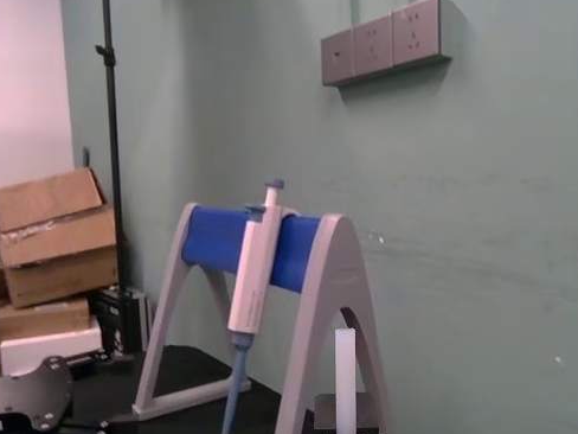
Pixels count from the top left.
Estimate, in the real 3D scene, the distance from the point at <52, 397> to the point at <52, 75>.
Somewhere around 2383 mm.
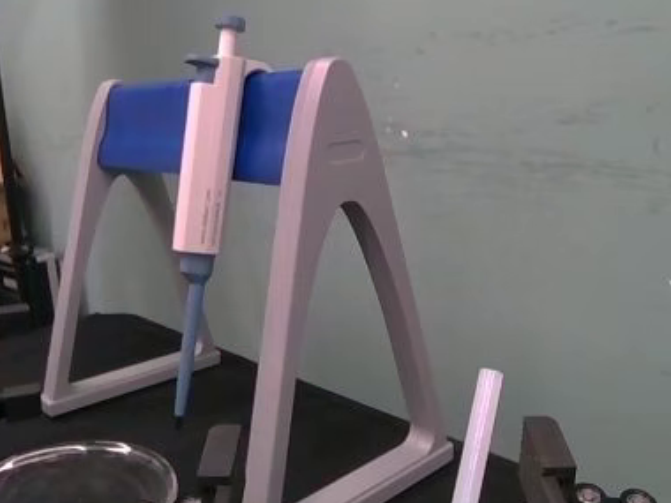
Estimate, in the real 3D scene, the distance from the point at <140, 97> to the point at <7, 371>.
Somewhere around 332 mm.
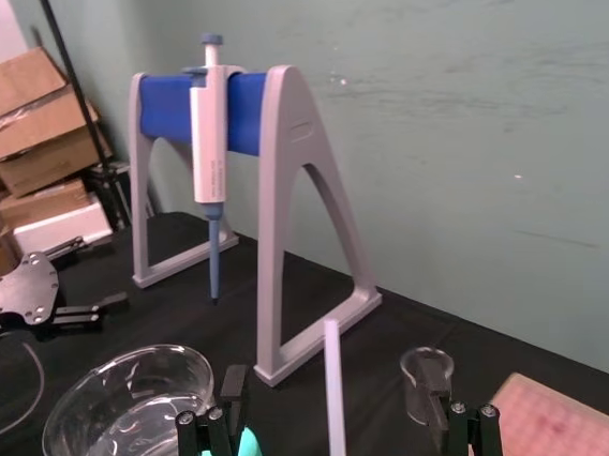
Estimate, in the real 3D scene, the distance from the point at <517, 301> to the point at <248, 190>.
Somewhere around 709 mm.
